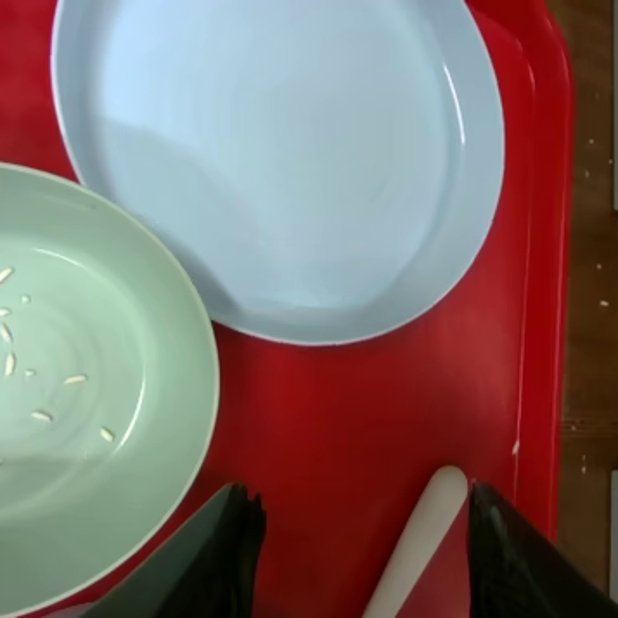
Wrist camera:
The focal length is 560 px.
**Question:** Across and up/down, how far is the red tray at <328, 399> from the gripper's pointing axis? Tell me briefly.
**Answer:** Move the gripper 1.5 centimeters left and 6.7 centimeters down.

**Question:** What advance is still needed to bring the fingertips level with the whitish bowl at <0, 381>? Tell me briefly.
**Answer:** That'd be 8.4 centimeters.

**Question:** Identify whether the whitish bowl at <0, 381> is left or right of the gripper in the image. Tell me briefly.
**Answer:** Left, no doubt.

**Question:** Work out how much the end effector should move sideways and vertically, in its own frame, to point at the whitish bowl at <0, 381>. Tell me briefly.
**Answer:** The gripper should go 11.9 centimeters left and 2.9 centimeters down.

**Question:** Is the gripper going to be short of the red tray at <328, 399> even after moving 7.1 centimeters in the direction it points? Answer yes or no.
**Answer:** yes

